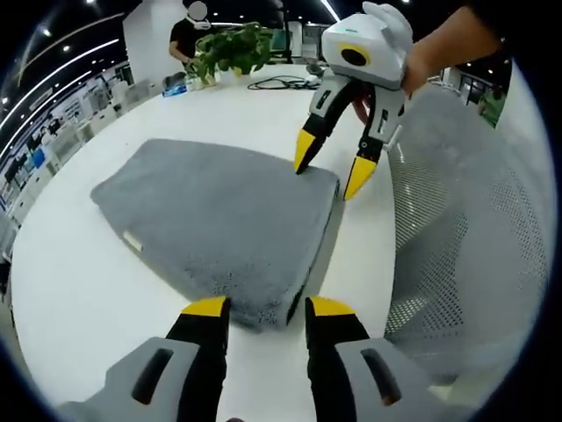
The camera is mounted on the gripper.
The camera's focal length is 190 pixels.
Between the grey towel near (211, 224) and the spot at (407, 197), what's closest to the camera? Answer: the grey towel near (211, 224)
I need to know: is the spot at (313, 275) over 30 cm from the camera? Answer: no
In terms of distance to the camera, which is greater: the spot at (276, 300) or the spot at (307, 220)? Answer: the spot at (307, 220)
